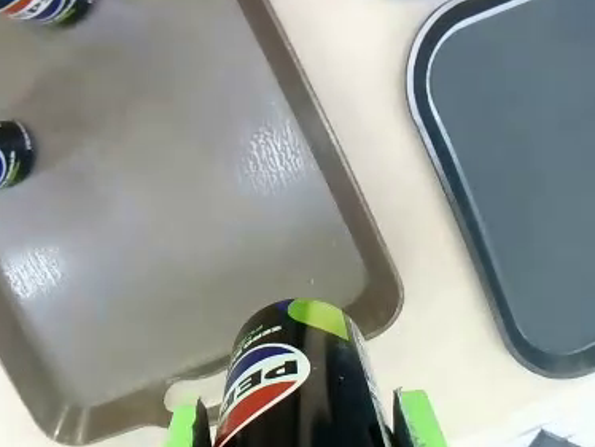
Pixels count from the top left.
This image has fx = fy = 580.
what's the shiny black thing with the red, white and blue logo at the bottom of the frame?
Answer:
a Pepsi can
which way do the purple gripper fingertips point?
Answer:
The gripper fingertips aren't purple, they're bright green.
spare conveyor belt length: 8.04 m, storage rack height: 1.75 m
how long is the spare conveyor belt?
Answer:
The spare conveyor belt is 8.04 m long.
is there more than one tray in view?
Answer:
Yes, there are two trays, one on the left and one on the right.
How far away does the brown tray at (228, 185) sit from the point where this was shot? I need it in centimeters. Format: JSON
Answer:
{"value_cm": 36.6}
